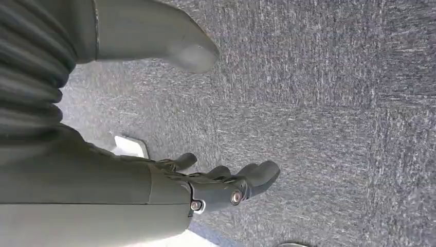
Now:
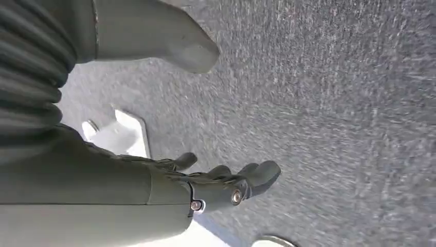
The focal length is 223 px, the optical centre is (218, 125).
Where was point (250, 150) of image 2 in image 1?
[254, 154]
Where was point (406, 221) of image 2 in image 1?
[428, 202]
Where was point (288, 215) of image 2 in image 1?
[303, 217]
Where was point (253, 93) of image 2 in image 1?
[248, 95]
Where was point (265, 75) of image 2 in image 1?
[257, 75]
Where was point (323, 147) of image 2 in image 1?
[327, 138]
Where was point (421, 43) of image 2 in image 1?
[405, 17]
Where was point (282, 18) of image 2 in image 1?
[265, 17]
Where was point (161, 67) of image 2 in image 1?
[155, 85]
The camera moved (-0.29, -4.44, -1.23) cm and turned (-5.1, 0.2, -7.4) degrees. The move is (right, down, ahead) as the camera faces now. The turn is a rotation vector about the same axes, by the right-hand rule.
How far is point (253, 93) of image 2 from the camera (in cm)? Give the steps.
Same point in image 1: (248, 95)
Lens distortion: small
Corrected for the turn = (248, 95) rotated by (5.1, -0.2, 7.4) degrees = (253, 79)
Shift in y = 79 - 93 = -14 px
Pixels from centre = 79 - 125 = -46 px
Depth = (focal length * move down - pixels from centre * move ahead) / shift = (223 * (-4.44) - (-46) * (-1.23)) / (-14) = (-990.12 - 56.58) / (-14) = -1046.7 / (-14) = 74.8 cm
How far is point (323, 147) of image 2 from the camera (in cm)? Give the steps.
Same point in image 1: (327, 138)
Lens distortion: small
Corrected for the turn = (327, 138) rotated by (5.1, -0.2, 7.4) degrees = (324, 132)
Shift in y = 132 - 147 = -15 px
Pixels from centre = 132 - 125 = 7 px
Depth = (focal length * move down - pixels from centre * move ahead) / shift = (223 * (-4.44) - 7 * (-1.23)) / (-15) = (-990.12 - (-8.61)) / (-15) = -981.51 / (-15) = 65.4 cm
